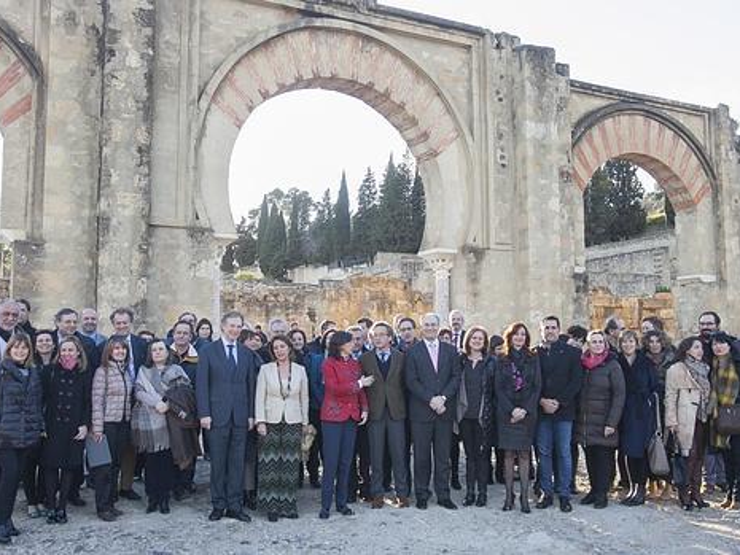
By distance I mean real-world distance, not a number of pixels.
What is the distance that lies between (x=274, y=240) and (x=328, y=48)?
30.8 meters

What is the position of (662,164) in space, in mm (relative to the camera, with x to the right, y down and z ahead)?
(4832, -1864, 11953)

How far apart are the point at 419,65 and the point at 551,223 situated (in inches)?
111

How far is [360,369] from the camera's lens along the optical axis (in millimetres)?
5063

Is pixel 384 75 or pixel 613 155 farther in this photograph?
pixel 613 155

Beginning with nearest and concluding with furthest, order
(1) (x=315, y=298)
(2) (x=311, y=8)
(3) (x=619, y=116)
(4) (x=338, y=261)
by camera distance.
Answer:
(2) (x=311, y=8) → (3) (x=619, y=116) → (1) (x=315, y=298) → (4) (x=338, y=261)

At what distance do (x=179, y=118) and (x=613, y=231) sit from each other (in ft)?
97.8

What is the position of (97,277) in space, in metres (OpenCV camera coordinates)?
(-2.88, 0.00, 7.68)

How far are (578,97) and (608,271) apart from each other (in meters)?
18.0

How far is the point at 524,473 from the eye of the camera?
4922 mm

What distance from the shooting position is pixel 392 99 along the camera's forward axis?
947cm

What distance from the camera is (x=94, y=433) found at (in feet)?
15.0

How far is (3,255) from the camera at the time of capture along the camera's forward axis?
668 inches

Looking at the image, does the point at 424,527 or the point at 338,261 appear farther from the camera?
the point at 338,261

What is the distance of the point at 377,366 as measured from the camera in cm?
507

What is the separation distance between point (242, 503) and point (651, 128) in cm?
958

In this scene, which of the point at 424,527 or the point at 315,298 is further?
the point at 315,298

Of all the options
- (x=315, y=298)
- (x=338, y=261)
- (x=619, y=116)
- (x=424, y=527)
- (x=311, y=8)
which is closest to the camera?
(x=424, y=527)

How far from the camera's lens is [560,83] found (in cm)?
1046

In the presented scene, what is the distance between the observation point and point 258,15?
8.77 meters

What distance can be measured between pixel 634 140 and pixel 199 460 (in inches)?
330

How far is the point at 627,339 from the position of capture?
205 inches

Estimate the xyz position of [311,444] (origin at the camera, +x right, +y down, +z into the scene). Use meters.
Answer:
(-0.47, 1.33, 5.78)
